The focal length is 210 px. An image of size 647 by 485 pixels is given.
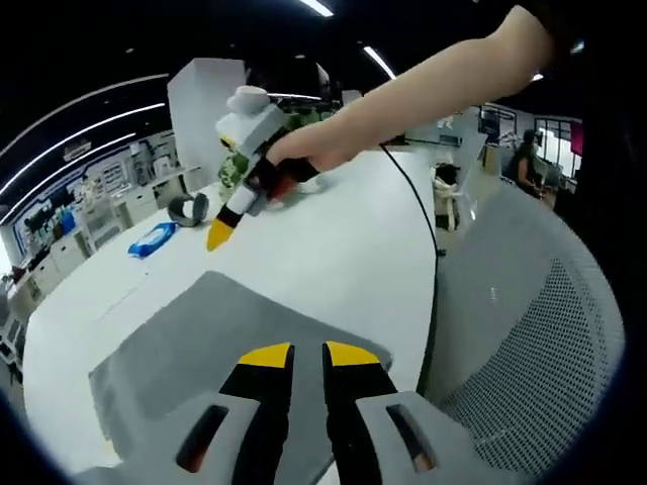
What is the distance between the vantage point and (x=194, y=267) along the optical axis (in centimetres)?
41.8

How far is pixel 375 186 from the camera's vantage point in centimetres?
75.5

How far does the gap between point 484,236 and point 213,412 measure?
1.129 feet

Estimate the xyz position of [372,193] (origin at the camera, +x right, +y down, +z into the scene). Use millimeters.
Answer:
(188, -175, 689)

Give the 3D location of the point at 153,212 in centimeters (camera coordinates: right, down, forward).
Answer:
(-204.5, -41.0, 208.5)

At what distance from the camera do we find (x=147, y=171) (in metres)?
2.43

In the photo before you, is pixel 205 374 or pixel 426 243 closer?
pixel 205 374

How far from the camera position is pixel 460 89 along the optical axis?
0.14m

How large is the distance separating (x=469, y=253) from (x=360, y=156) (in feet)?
4.07

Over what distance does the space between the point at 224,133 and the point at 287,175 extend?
0.09m

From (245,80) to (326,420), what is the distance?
431.6 centimetres

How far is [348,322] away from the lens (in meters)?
0.27

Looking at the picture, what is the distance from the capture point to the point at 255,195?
215 mm

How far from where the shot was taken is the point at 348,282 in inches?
13.40

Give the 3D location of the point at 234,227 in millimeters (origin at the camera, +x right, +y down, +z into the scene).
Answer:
(-95, -20, 234)

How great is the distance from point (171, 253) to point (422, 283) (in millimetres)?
593

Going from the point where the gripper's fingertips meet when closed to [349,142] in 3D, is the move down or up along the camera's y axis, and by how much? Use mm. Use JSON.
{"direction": "up", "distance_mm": 159}

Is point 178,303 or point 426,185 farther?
point 426,185

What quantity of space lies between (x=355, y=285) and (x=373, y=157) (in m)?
1.20

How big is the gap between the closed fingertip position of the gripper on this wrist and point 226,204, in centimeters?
16.3

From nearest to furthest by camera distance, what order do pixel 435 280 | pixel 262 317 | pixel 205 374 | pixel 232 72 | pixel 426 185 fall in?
pixel 205 374
pixel 262 317
pixel 435 280
pixel 426 185
pixel 232 72

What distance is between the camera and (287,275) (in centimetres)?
37.1

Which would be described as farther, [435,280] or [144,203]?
[144,203]

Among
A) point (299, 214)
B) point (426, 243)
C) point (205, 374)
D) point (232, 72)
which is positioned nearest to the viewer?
point (205, 374)

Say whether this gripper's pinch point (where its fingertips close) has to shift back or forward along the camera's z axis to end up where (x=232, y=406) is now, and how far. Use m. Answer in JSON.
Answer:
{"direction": "back", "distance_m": 0.074}

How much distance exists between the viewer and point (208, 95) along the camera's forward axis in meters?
2.38

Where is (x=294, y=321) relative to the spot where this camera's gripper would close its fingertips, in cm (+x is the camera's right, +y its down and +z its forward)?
(-2.8, 5.5, 15.7)
